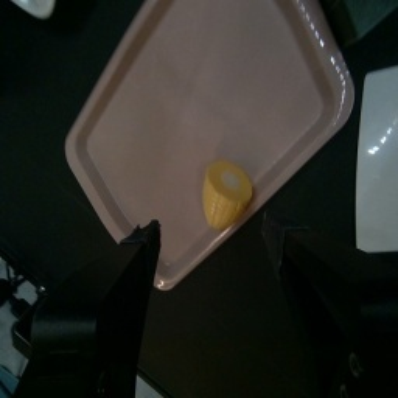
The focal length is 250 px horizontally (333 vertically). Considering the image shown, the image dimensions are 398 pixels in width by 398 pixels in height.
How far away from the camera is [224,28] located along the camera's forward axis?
0.577ft

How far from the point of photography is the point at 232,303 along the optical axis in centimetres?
23.3

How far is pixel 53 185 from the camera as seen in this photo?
0.24m

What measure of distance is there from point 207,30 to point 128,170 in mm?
109

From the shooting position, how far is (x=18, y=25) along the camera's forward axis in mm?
222

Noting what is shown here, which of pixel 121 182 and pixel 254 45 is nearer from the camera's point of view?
pixel 254 45

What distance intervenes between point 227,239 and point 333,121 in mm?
110

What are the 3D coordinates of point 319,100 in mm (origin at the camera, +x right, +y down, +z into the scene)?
(84, -52, 172)

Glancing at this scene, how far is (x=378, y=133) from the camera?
170 mm

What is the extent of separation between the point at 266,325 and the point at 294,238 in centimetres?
14.9

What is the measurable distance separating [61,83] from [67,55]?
0.02m

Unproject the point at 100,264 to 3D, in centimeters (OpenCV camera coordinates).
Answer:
(-3.9, 1.9, 9.4)

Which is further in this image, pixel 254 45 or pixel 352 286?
pixel 254 45

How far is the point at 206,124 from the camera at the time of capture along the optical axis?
19.3 centimetres

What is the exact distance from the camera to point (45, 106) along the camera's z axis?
230 mm

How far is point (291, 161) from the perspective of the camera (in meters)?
0.18

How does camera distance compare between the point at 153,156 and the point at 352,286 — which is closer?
the point at 352,286
